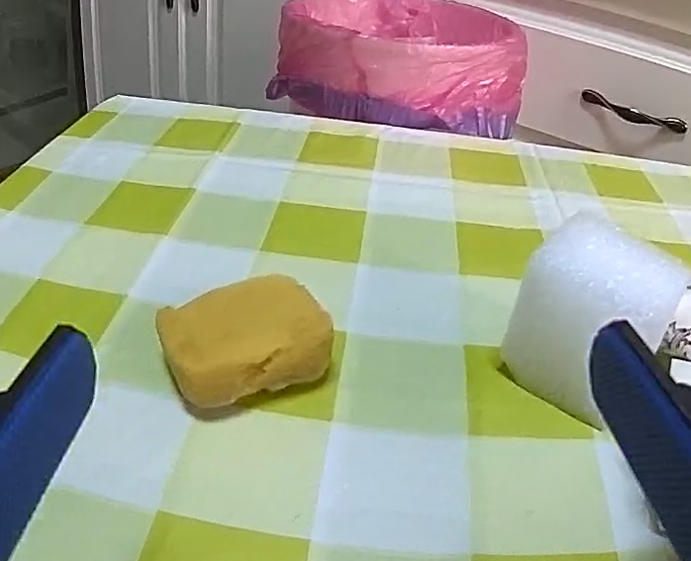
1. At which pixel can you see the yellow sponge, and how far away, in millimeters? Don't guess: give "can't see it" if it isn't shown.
247,342, 240 millimetres
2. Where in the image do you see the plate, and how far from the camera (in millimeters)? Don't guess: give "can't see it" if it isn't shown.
can't see it
